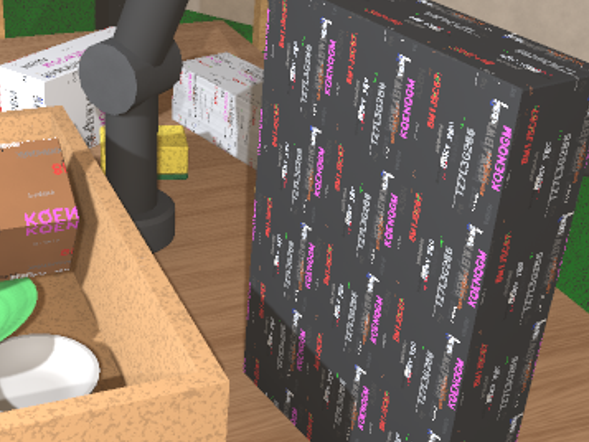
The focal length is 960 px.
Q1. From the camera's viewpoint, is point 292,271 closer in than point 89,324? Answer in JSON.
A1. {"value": true}

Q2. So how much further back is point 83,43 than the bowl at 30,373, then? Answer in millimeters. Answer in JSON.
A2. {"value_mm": 345}

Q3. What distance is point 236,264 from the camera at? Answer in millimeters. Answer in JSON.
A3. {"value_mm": 818}

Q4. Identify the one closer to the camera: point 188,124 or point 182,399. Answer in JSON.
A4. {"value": "point 182,399"}

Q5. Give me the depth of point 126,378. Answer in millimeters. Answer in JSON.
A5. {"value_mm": 655}

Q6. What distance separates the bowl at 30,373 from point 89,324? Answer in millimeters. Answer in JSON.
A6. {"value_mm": 75}

